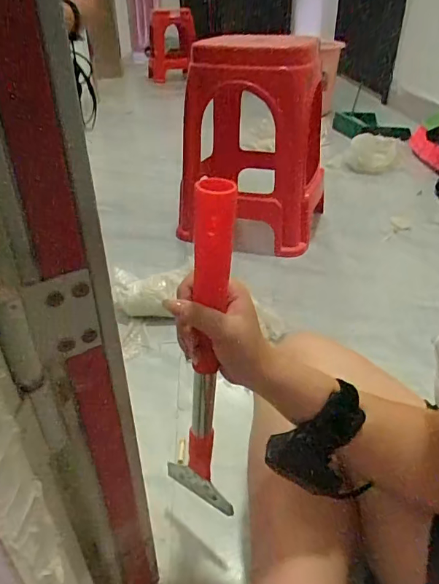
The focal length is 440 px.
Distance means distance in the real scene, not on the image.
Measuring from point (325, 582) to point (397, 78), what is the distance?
243.9 cm

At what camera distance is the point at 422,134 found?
1.680m

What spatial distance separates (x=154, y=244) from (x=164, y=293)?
0.953 feet

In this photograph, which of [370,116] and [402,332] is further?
[370,116]

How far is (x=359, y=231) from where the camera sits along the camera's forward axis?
115.8 cm

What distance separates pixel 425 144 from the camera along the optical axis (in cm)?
163.1

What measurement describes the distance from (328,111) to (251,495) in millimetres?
1912

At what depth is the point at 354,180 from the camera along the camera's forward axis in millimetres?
1496

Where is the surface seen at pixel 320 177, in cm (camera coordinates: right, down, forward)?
(27.0, -30.7, 118.3)

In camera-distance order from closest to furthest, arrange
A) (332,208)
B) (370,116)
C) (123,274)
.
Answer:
(123,274)
(332,208)
(370,116)

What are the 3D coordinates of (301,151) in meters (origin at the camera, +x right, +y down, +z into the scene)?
(0.201, -0.345, 1.088)

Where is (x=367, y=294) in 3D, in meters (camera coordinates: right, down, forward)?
(0.304, 0.005, 0.908)

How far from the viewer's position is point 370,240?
1120 mm

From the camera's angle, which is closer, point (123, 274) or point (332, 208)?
point (123, 274)

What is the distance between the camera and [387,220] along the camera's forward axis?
126.1 centimetres

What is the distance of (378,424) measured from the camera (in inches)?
15.27

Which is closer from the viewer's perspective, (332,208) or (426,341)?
(426,341)

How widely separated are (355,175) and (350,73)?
31.91 inches

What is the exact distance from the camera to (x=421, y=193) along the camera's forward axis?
1.399 m

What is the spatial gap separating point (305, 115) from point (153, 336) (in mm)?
609

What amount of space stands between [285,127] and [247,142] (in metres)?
0.950

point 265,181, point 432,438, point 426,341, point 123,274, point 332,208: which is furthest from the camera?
point 265,181

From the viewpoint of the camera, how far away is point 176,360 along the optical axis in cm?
82.8
